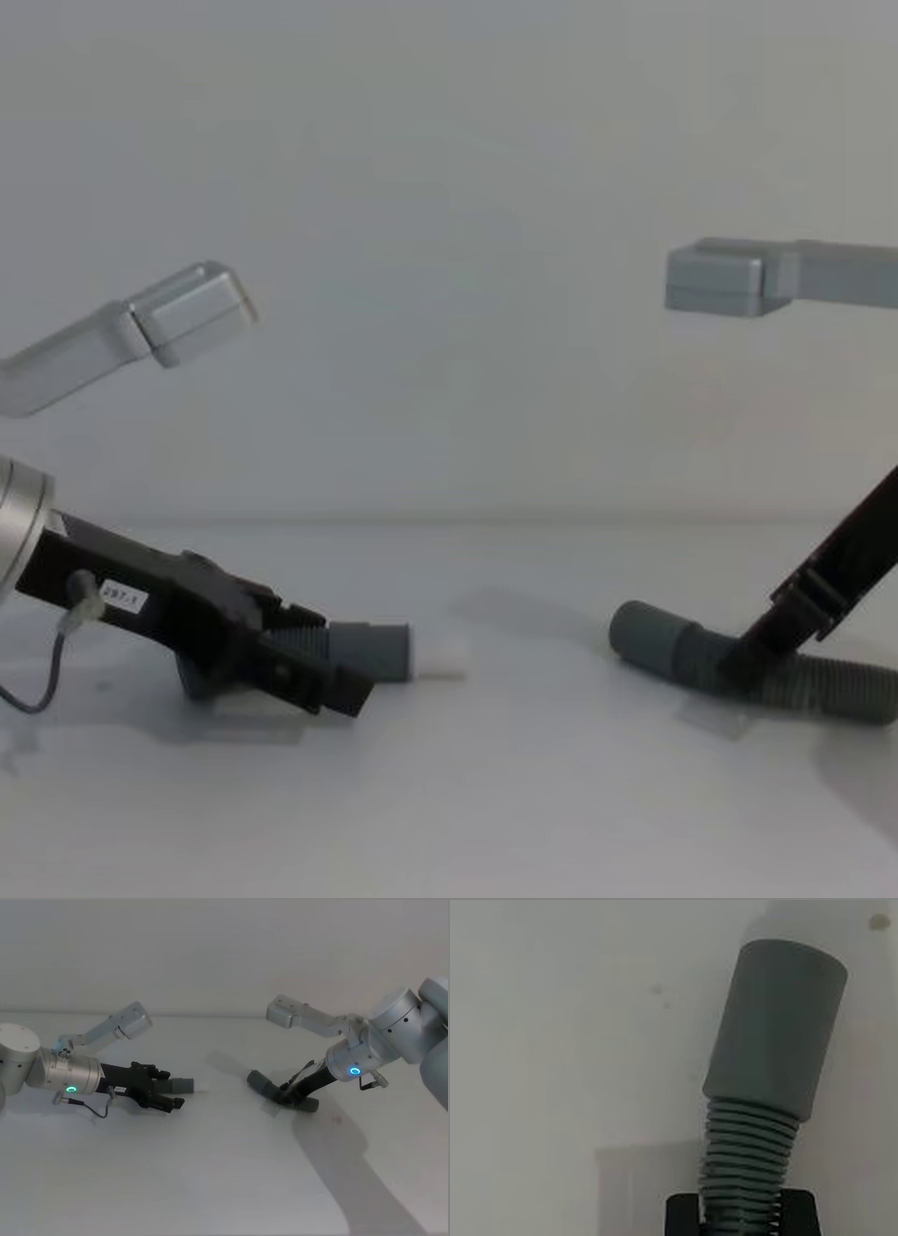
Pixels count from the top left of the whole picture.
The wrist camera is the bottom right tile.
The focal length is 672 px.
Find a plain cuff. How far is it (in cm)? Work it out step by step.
Location: (777, 1018)
Opposite edges: (756, 1102), (798, 944)
Apparent span = sqrt((798 - 756)^2 + (1102 - 944)^2) = 163 px
Actual span ≈ 3.9 cm
Distance = focal length * actual span / apparent span = 672 * 3.9 / 163 = 16.1 cm
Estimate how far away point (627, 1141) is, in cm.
16.4
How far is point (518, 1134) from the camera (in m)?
0.165
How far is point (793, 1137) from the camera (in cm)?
16.4
